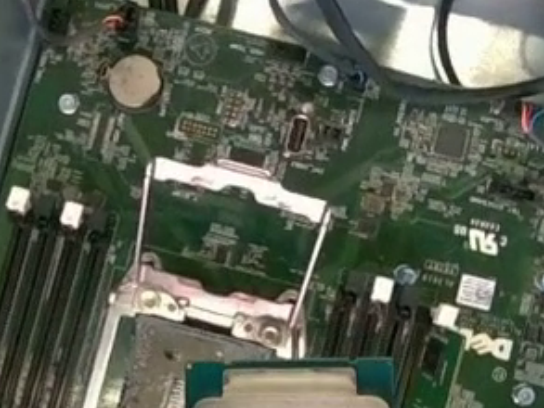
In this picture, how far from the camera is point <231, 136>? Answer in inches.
11.1 in
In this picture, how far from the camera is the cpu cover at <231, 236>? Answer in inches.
11.0 in
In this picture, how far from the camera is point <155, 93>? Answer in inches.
10.9 in
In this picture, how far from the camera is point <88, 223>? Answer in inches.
10.3 in
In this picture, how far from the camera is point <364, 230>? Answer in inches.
11.1 in
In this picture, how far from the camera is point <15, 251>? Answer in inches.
10.9 in
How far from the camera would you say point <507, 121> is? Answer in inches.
11.1 in
